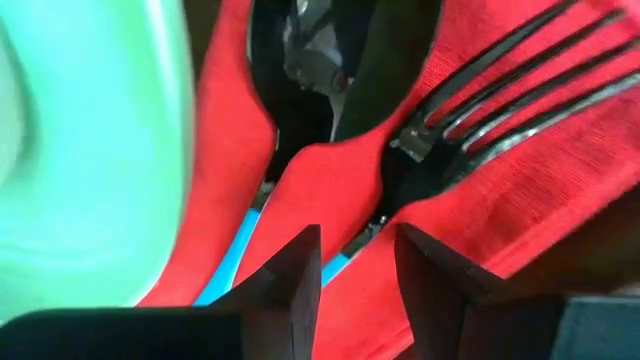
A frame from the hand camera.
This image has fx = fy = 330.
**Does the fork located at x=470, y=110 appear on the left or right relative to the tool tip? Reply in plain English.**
Right.

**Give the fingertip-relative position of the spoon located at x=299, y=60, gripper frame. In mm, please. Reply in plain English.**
Approximately 18 mm left, 56 mm up and 5 mm back.

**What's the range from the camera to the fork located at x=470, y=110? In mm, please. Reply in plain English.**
I'd estimate 84 mm.

